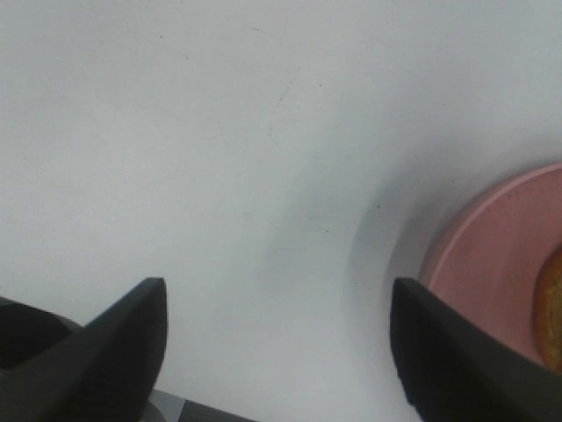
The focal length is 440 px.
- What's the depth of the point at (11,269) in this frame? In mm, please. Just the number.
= 244
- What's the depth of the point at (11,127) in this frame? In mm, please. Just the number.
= 242
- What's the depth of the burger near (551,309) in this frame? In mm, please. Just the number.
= 266
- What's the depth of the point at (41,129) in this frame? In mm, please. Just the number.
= 244
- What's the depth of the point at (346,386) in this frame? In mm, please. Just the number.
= 259
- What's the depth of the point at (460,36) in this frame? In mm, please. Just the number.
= 265
